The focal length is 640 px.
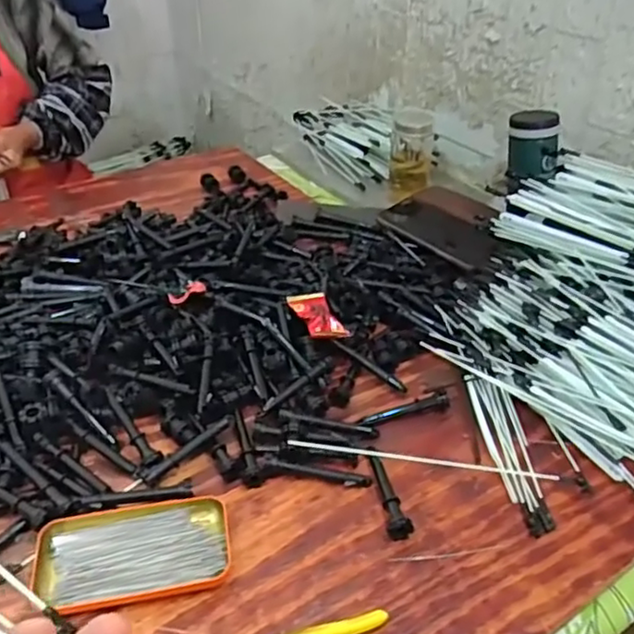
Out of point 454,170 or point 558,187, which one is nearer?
point 558,187

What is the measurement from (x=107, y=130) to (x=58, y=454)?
5.638ft

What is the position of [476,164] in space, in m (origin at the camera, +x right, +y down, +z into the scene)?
(0.274, -0.261, 1.097)

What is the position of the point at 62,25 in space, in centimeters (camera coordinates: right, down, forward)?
(-51.4, -58.9, 129.0)

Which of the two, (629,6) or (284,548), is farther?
(629,6)

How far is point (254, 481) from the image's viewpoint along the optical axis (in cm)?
56.6

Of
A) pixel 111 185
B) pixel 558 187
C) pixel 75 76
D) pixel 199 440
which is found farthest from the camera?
pixel 75 76

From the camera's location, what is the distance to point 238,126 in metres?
1.83

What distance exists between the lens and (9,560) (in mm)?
499

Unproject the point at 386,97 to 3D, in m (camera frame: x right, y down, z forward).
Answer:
(0.135, -0.424, 1.234)

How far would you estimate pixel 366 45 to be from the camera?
122.6 centimetres

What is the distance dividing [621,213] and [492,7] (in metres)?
0.43

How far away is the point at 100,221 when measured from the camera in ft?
3.10

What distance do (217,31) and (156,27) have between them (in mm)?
391

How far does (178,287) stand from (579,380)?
1.467ft

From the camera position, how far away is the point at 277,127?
1626 mm

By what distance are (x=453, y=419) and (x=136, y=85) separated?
176.3 centimetres

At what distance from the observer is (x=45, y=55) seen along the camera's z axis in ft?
4.21

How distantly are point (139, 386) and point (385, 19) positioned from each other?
33.94 inches

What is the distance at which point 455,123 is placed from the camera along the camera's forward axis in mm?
1106

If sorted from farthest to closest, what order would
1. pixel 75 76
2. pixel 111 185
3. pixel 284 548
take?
pixel 75 76, pixel 111 185, pixel 284 548

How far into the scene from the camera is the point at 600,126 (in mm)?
880

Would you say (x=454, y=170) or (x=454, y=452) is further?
(x=454, y=170)
